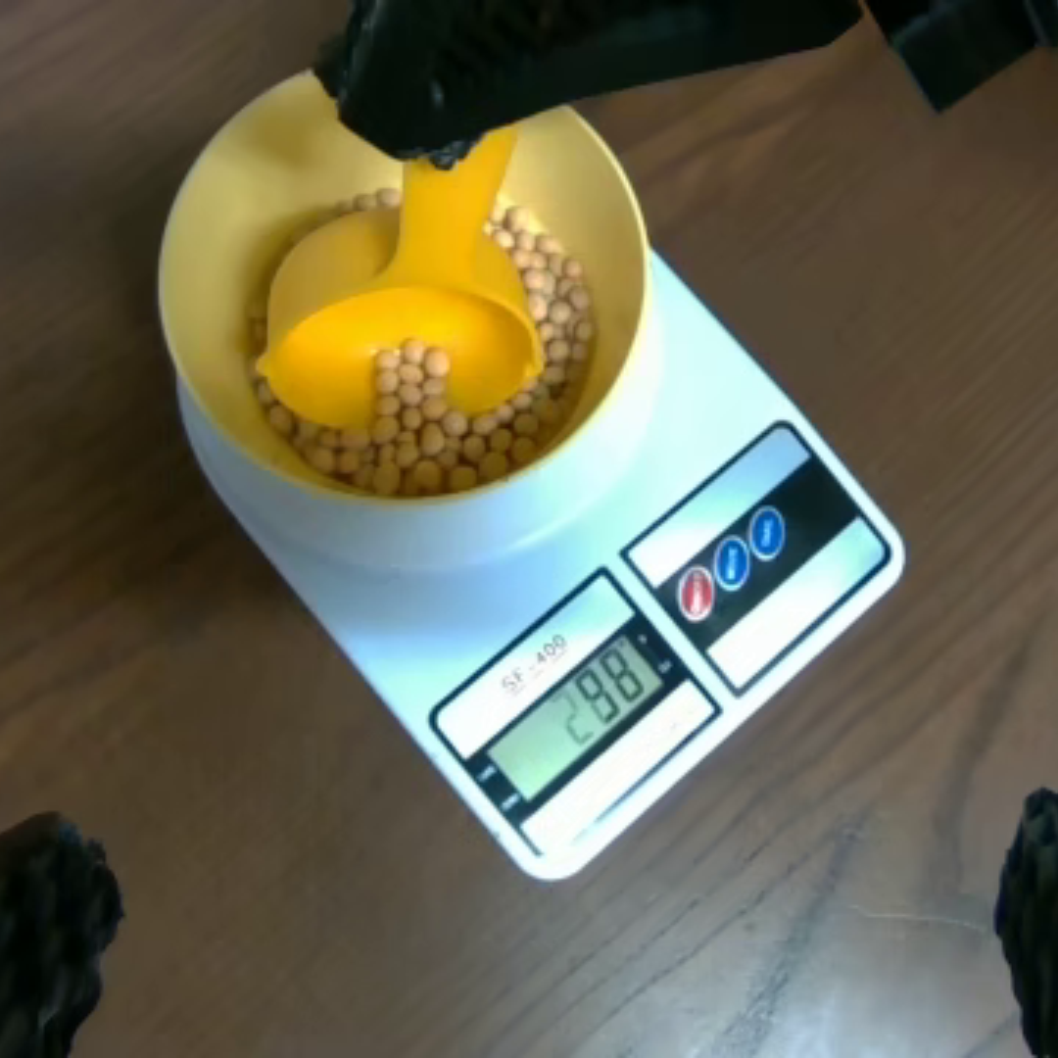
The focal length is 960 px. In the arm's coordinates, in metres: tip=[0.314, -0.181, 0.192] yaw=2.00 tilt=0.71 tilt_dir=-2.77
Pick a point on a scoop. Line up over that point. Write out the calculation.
Scoop: at (383, 318)
Going straight down, the gripper lands at: (519, 808)
Offset right in the picture ≈ -0.038 m
Offset up in the picture ≈ 0.119 m
Picture right, in the arm's axes = (cos(yaw), sin(yaw)) = (cos(2.00), sin(2.00)) = (-0.416, 0.909)
Picture up, in the arm's axes = (-sin(yaw), cos(yaw)) = (-0.909, -0.416)
Move = offset right × picture right + offset up × picture up = -0.038 × (-0.416, 0.909) + 0.119 × (-0.909, -0.416) = (-0.092, -0.084) m
Target = tip + move = (0.314, -0.181) + (-0.092, -0.084) = (0.222, -0.265) m
Distance to move = √((-0.092)² + (-0.084)²) = 0.125 m
Lined up already (within 0.02 m)? 0.125 ≥ 0.02, so no
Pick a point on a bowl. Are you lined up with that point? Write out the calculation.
Bowl: at (351, 524)
Going straight down, the gripper lands at: (519, 808)
Offset right in the picture ≈ -0.043 m
Offset up in the picture ≈ 0.067 m
Picture right, in the arm's axes = (cos(yaw), sin(yaw)) = (cos(2.00), sin(2.00)) = (-0.416, 0.909)
Picture up, in the arm's axes = (-sin(yaw), cos(yaw)) = (-0.909, -0.416)
Move = offset right × picture right + offset up × picture up = -0.043 × (-0.416, 0.909) + 0.067 × (-0.909, -0.416) = (-0.043, -0.067) m
Target = tip + move = (0.314, -0.181) + (-0.043, -0.067) = (0.271, -0.248) m
Distance to move = √((-0.043)² + (-0.067)²) = 0.080 m
Lined up (within 0.02 m)? 0.080 ≥ 0.02, so no
